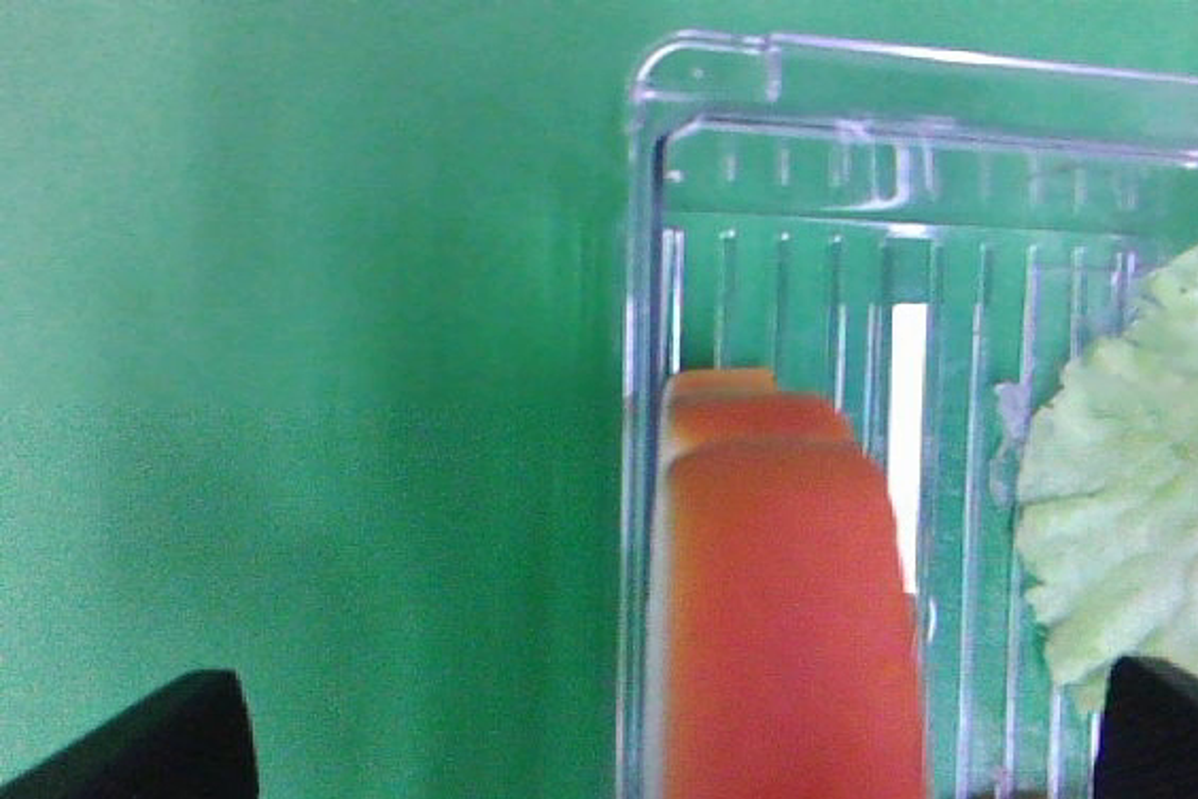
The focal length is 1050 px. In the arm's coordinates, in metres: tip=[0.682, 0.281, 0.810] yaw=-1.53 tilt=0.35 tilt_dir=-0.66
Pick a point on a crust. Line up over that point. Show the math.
Crust: at (789, 702)
Where the gripper would land: (674, 739)
Gap right in the picture ~ -0.002 m
Gap up in the picture ~ 0.018 m
Picture right, in the arm's axes = (cos(yaw), sin(yaw)) = (cos(-1.53), sin(-1.53)) = (0.041, -0.999)
Picture up, in the arm's axes = (-sin(yaw), cos(yaw)) = (0.999, 0.041)
Move = gap right * picture right + gap up * picture up = -0.002 * (0.041, -0.999) + 0.018 * (0.999, 0.041) = (0.018, 0.003) m
Goal = tip + move = (0.682, 0.281) + (0.018, 0.003) = (0.700, 0.284) m
Length of the move = sqrt(0.018**2 + 0.003**2) = 0.018 m
Already lined up (within 0.02 m)? 0.018 < 0.02, so yes
